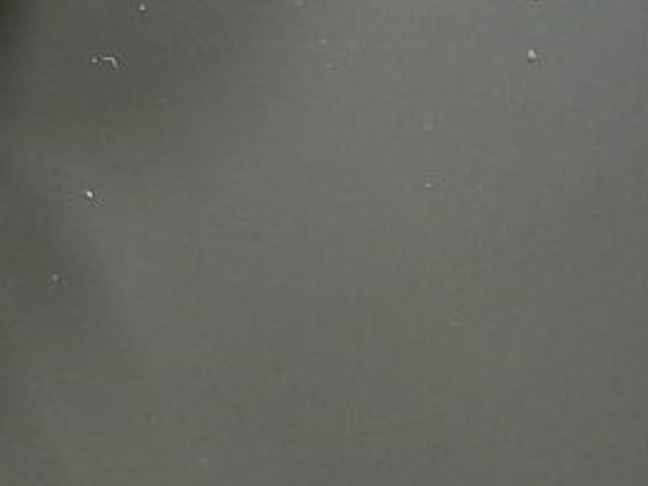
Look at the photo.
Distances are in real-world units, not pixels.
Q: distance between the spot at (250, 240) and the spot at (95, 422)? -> 0.087 metres
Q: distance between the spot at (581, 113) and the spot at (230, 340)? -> 0.159 metres
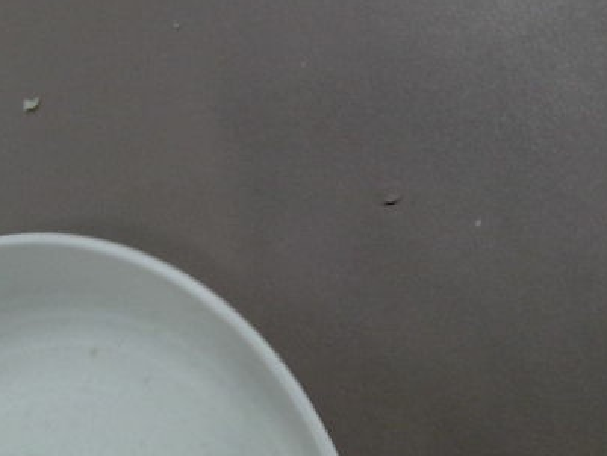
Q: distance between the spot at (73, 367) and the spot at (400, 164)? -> 0.112 metres
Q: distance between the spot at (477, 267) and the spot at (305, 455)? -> 0.067 metres
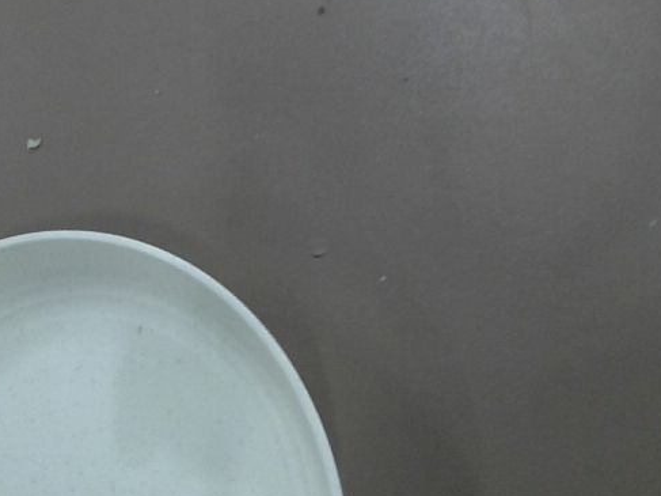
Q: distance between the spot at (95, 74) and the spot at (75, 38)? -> 0.020 metres
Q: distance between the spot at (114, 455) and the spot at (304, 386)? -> 0.071 metres
